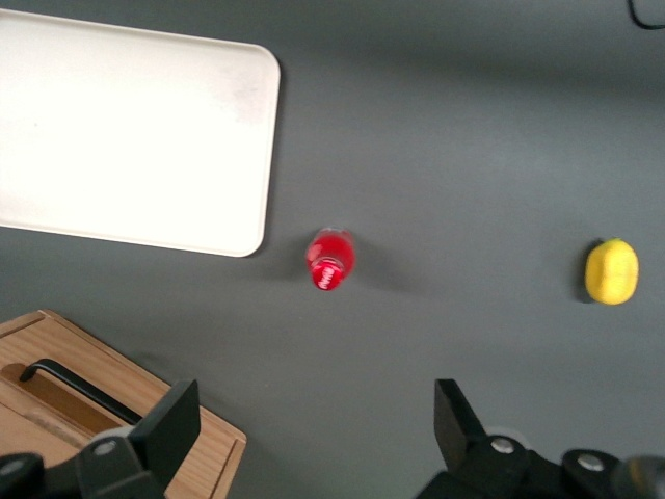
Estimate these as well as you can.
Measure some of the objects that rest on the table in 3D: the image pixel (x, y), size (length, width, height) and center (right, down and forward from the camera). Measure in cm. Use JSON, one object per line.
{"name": "red bottle", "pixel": [330, 257], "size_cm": [4.7, 4.1, 18.5], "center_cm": [0.0, -0.1, 44.7]}
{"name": "yellow plastic capsule", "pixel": [612, 268], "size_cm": [8.0, 4.8, 5.1], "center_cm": [36.0, 2.6, 51.7]}

